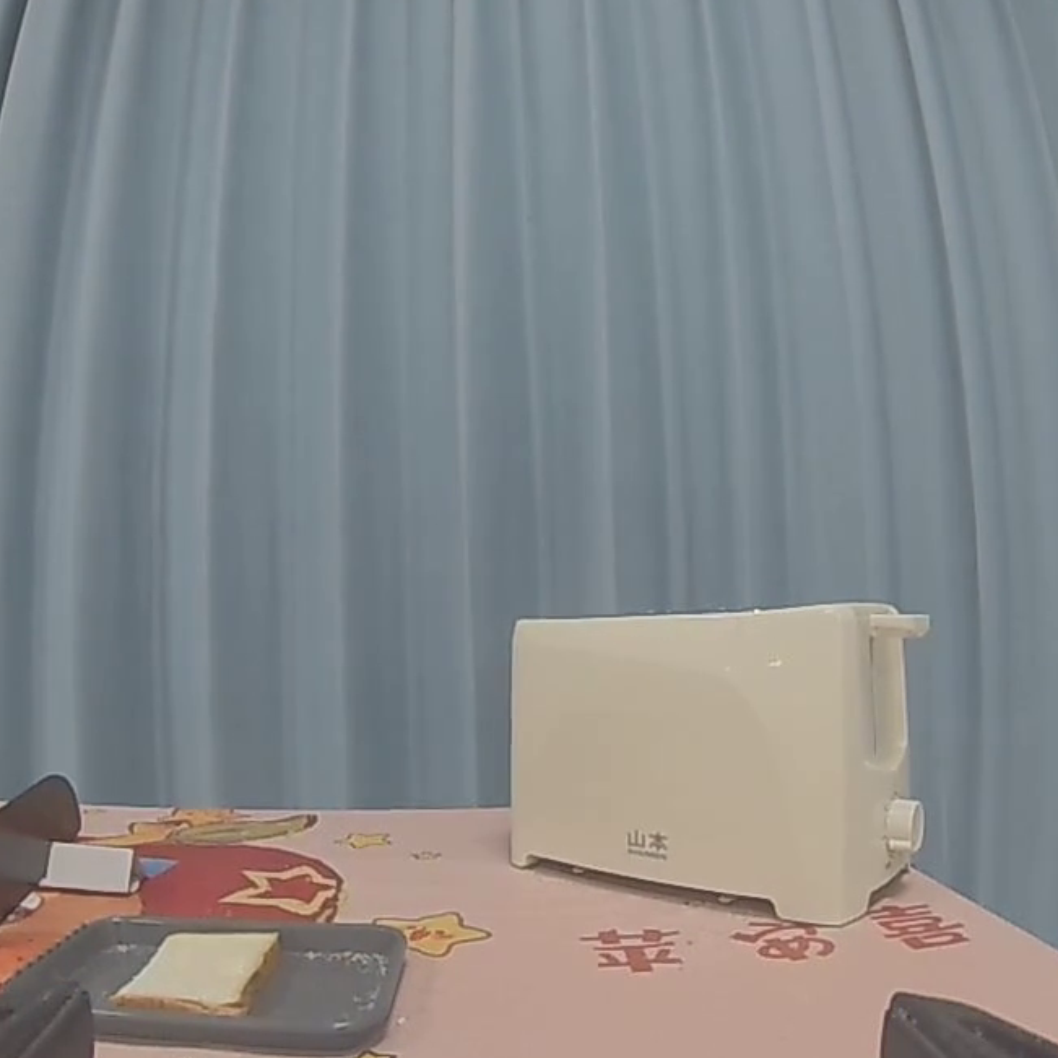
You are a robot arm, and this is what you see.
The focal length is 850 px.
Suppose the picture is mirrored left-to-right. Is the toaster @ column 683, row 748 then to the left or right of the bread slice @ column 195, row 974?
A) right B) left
B) left
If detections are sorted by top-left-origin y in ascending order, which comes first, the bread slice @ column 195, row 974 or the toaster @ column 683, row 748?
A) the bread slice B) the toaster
B) the toaster
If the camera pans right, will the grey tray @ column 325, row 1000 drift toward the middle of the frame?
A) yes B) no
B) no
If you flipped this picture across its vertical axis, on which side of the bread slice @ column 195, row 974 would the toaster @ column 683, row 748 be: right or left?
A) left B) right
A) left
